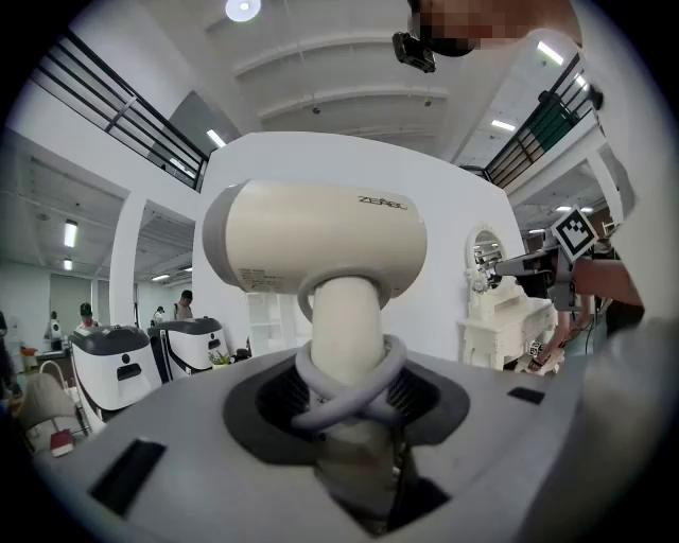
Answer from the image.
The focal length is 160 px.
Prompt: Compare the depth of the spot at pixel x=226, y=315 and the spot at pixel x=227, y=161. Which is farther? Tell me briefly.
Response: the spot at pixel x=227, y=161

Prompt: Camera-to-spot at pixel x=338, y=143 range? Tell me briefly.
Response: 1.60 m.

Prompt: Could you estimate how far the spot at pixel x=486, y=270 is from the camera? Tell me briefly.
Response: Depth: 1.23 m.

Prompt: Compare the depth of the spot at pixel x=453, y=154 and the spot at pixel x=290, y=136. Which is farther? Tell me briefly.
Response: That would be the spot at pixel x=453, y=154.

